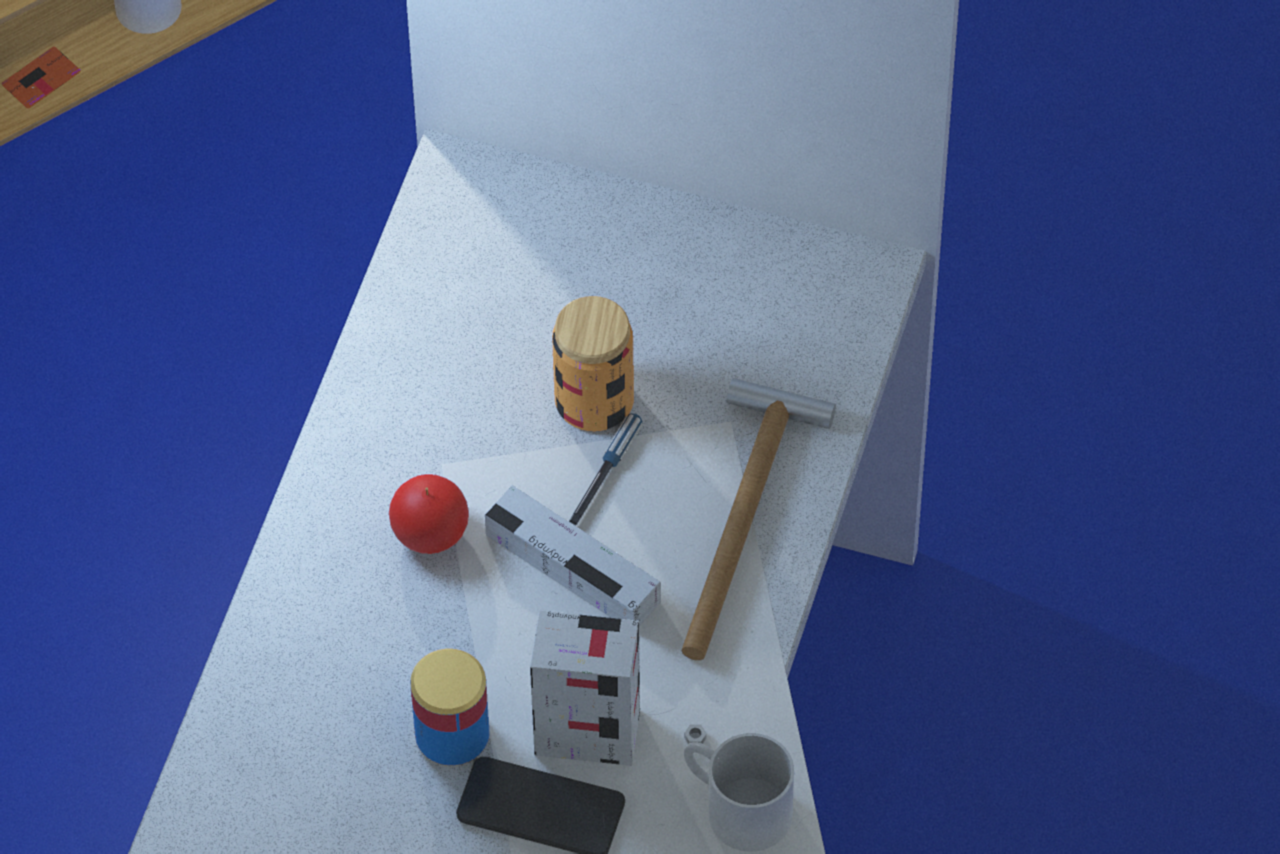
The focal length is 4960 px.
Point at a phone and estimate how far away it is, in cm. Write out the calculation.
Location: (540, 807)
Edge pixels: (465, 787), (616, 827)
Apparent span = sqrt((616 - 465)^2 + (827 - 787)^2) = 156 px
Physical span ≈ 15.4 cm
Depth = focal length * physical span / apparent span = 4960 * 15.4 / 156 = 489.6 cm
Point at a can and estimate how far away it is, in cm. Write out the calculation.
Location: (450, 707)
Edge pixels: (412, 709), (487, 704)
Apparent span = sqrt((487 - 412)^2 + (709 - 704)^2) = 75 px
Physical span ≈ 7.3 cm
Depth = focal length * physical span / apparent span = 4960 * 7.3 / 75 = 482.8 cm
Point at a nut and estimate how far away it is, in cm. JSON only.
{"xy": [695, 730], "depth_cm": 490.3}
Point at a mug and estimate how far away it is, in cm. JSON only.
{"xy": [747, 789], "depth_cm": 486.7}
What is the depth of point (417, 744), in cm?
489.3
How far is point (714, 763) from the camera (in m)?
4.80
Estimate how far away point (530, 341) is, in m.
5.17
